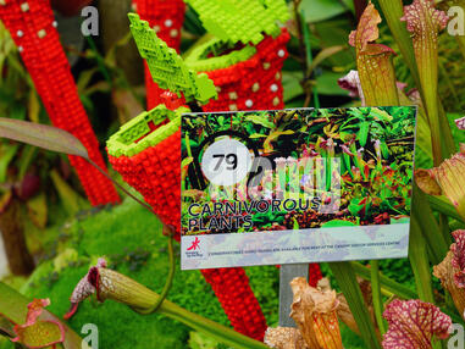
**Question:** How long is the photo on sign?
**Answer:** Based on the photo, the length of the photo on sign is estimated at 207 millimeters.

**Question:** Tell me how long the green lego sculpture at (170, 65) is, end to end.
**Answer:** The physical length of the green lego sculpture at (170, 65) comes to roughly 111 millimeters.

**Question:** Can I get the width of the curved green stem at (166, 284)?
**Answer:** To fit around the curved green stem at (166, 284), the fingers should spread 6 millimeters.

